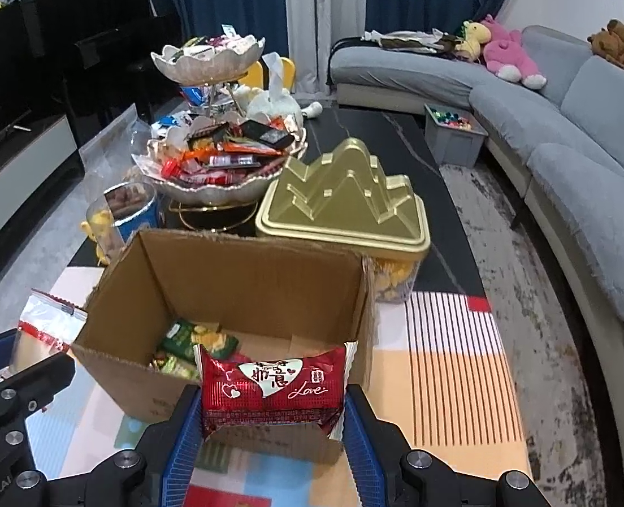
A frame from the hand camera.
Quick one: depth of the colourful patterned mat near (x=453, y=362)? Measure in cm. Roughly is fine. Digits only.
39

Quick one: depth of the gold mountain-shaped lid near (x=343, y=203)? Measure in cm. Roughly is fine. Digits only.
38

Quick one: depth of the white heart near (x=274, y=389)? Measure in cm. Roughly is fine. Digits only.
10

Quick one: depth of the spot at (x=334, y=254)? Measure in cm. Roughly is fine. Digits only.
31

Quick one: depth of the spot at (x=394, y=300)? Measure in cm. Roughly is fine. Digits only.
45

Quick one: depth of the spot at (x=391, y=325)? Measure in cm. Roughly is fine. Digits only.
43

